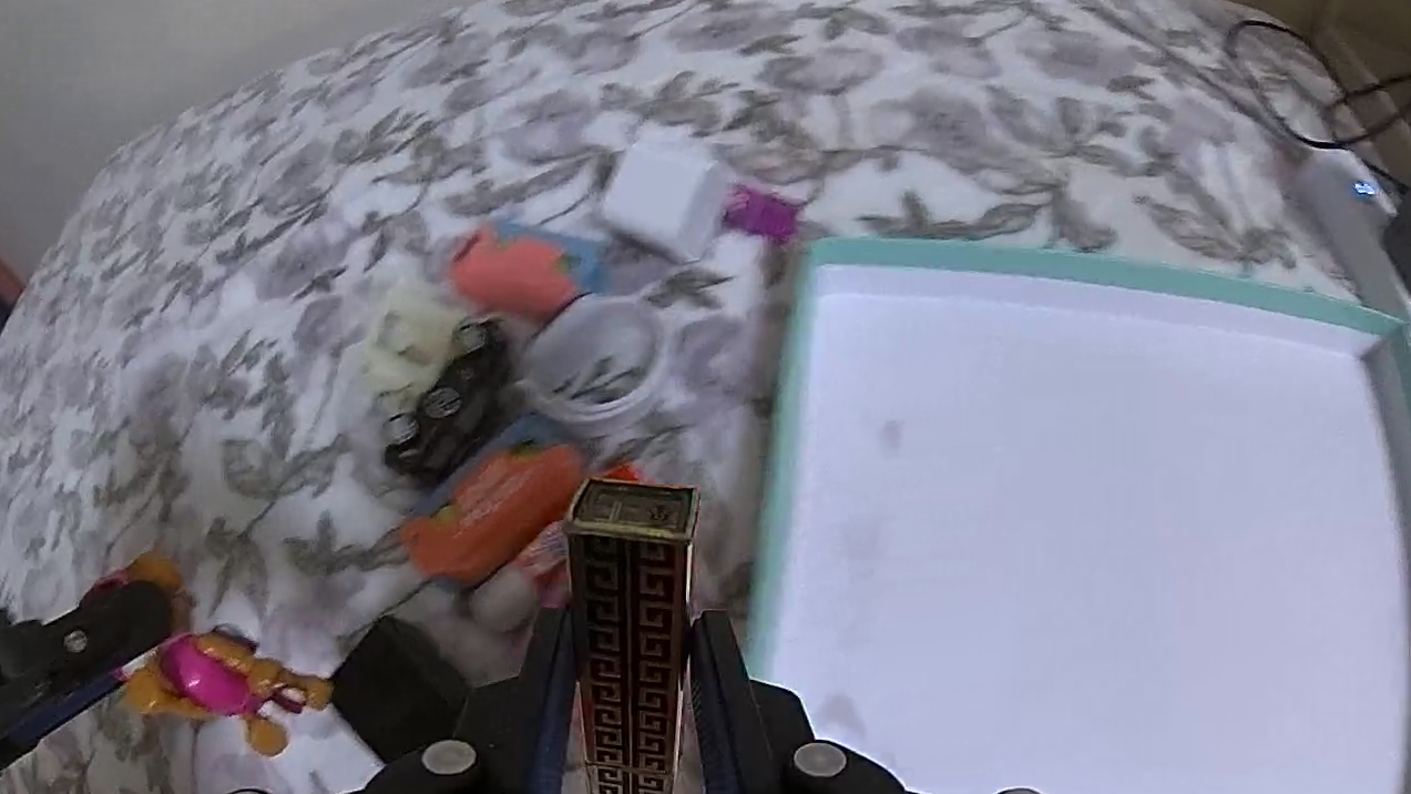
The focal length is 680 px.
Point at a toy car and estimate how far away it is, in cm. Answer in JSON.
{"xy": [455, 416], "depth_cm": 25.1}
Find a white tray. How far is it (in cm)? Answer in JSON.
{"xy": [1113, 537], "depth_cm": 18.5}
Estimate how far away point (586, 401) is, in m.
0.27
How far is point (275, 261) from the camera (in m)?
0.37
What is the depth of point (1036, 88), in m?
0.28
